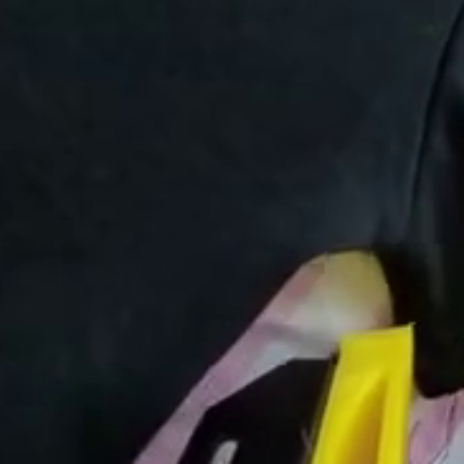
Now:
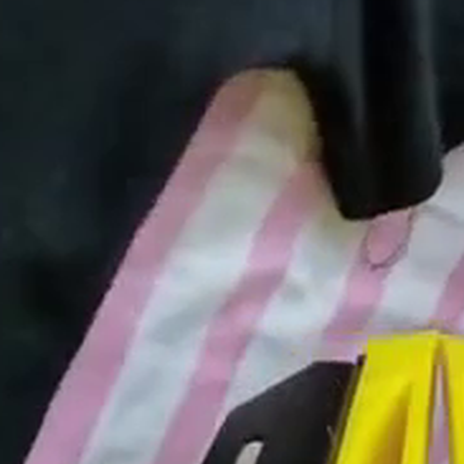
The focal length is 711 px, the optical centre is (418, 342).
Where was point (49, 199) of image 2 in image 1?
[113, 333]
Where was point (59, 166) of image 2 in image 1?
[130, 302]
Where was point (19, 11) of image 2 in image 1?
[120, 141]
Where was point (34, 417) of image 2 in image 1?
out of view
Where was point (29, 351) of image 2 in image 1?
out of view
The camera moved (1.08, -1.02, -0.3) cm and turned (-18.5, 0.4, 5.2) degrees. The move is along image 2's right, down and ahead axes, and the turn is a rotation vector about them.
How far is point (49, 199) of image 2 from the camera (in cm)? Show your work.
Match in image 1: (113, 333)
Lens distortion: too large to triangulate
Depth by eye ≈ 13.4 cm
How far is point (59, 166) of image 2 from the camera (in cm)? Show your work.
Match in image 1: (130, 302)
Lens distortion: too large to triangulate
Depth by eye ≈ 13.2 cm
